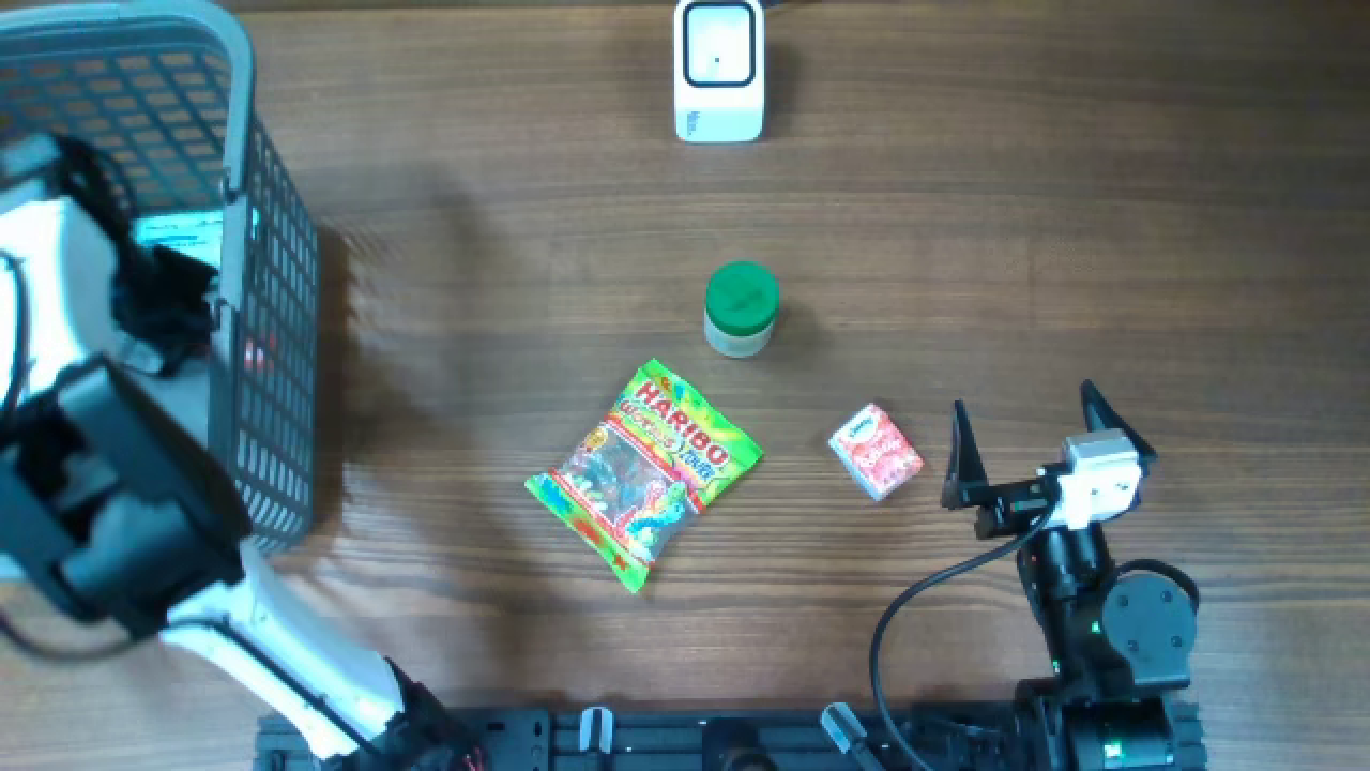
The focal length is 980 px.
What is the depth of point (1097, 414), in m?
0.735
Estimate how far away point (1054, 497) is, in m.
0.678
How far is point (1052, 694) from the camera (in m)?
0.649
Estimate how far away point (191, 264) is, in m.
0.795
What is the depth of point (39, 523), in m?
0.481
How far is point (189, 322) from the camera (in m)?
0.782
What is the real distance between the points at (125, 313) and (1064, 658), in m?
0.715
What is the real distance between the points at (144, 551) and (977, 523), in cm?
54.4
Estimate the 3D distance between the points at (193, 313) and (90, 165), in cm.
13.0
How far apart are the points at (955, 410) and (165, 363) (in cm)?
61.8
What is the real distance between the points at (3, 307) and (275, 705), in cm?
28.1
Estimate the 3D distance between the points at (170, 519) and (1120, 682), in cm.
54.6
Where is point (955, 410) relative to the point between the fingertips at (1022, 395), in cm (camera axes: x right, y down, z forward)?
-5.1, 1.1, -0.2
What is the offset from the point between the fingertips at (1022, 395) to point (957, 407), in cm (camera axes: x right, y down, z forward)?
-5.1, 0.9, -0.9
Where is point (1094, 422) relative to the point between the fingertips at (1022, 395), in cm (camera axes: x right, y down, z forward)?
5.4, 2.1, -0.3
